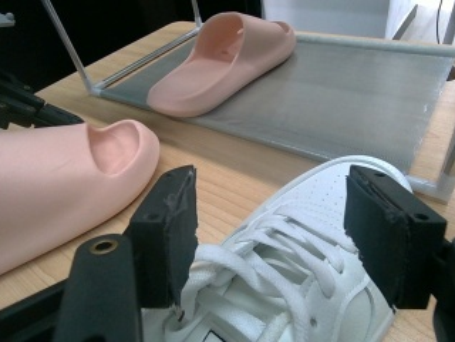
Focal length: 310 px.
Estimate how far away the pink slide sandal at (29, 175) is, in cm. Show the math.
Physical size ≈ 10.0 cm
Opposite edges: (8, 131), (63, 242)
Apparent size = √((63 - 8)² + (242 - 131)²) = 124 px
Depth = focal length × physical size / apparent size = 310 × 10.0 / 124 = 25.0 cm
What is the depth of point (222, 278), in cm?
14.6
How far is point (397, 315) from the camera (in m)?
0.188
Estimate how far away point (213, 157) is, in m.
0.321
